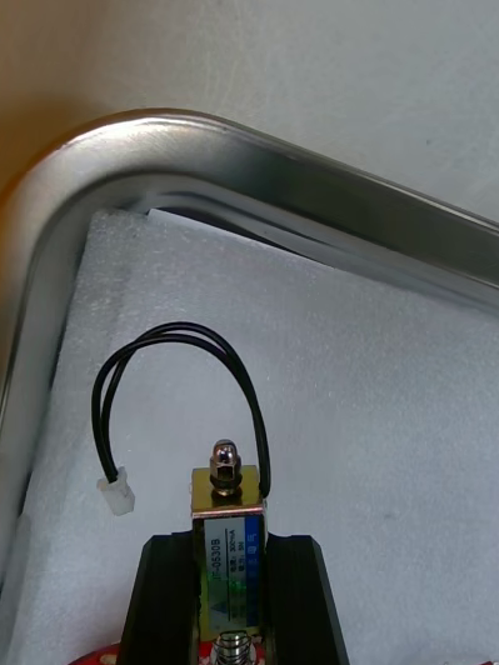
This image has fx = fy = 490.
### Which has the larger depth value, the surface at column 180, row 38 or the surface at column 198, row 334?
the surface at column 198, row 334

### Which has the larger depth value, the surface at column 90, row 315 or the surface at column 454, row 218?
the surface at column 90, row 315

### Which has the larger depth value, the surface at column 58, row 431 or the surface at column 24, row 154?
the surface at column 58, row 431

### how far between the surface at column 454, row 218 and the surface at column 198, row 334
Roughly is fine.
7 cm

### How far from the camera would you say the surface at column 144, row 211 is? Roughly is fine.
12 cm

